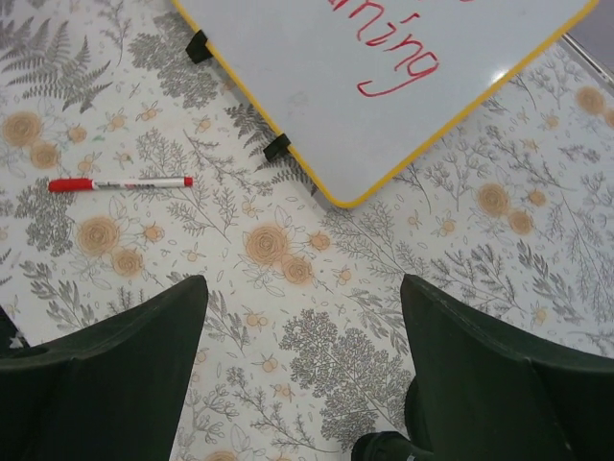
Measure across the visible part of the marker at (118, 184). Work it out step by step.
Actual span ≈ 14.4 cm
Edges: (48, 185), (192, 183)
Span in the image = sqrt((192 - 48)^2 + (185 - 183)^2) = 144 px
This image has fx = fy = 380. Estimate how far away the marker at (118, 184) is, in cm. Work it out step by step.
Depth = focal length * actual span / span in the image = 380 * 14.4 / 144 = 38.0 cm
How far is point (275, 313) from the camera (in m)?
0.383
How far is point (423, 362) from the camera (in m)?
0.122
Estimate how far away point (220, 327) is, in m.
0.375
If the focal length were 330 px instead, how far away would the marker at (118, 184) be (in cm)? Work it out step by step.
Depth = focal length * actual span / span in the image = 330 * 14.4 / 144 = 33.0 cm
